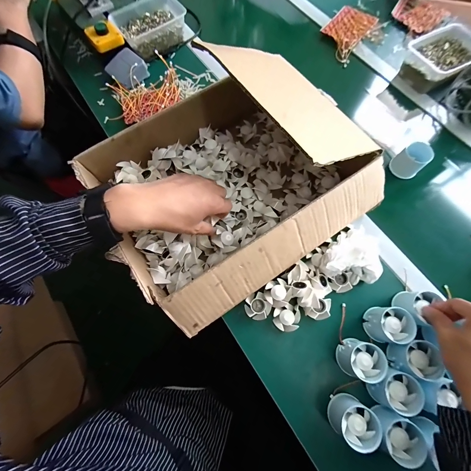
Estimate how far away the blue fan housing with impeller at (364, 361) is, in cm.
35.9
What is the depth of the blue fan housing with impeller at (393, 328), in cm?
36.7
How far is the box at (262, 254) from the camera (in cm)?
41.0
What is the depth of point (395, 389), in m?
0.318
